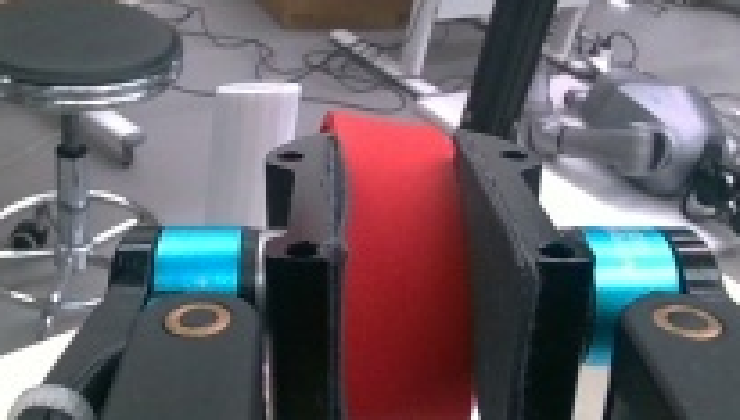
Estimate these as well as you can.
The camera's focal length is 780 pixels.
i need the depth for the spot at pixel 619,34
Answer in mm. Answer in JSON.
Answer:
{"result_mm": 3154}
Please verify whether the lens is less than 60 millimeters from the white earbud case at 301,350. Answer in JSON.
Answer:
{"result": null}
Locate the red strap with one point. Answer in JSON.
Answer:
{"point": [400, 281]}
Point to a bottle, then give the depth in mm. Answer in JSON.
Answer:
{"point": null, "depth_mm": null}
